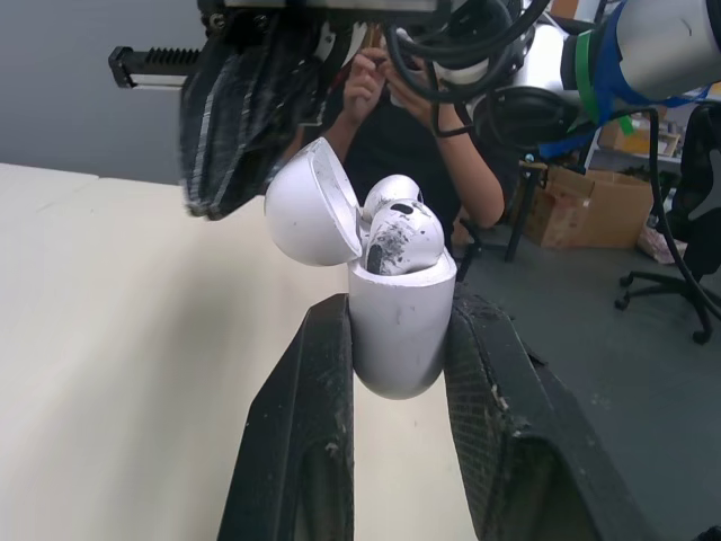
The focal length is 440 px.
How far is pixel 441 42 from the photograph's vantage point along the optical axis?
226mm

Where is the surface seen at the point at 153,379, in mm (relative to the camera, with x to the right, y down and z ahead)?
(-118, 60, 248)

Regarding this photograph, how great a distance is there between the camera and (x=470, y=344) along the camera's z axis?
0.07 metres

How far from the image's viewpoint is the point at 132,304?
30.9 cm

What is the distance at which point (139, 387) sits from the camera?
241 mm

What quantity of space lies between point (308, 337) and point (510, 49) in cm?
23.8

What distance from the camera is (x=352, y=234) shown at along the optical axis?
7.9 centimetres

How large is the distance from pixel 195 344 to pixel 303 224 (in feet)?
0.77

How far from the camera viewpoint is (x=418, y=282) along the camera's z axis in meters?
0.07

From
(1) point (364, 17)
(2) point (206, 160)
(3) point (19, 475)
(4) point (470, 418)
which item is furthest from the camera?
(3) point (19, 475)

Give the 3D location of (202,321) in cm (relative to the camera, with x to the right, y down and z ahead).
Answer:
(-11.1, 3.4, 30.5)

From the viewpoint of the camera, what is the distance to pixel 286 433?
6.1 cm

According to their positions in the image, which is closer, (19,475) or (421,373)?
(421,373)

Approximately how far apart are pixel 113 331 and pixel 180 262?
0.11 metres

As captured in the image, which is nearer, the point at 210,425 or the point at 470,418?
the point at 470,418

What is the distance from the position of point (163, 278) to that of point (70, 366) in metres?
0.11

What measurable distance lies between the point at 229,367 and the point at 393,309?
21.5 cm

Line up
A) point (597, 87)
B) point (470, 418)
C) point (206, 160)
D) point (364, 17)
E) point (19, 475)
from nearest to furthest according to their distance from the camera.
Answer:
1. point (470, 418)
2. point (206, 160)
3. point (364, 17)
4. point (19, 475)
5. point (597, 87)

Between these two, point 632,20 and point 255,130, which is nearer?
point 255,130

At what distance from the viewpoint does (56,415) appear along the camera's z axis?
0.706 feet

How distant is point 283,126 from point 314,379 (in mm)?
73

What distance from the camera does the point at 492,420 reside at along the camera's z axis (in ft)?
0.20

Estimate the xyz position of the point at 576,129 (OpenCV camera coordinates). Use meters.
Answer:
(0.135, -0.091, 0.274)
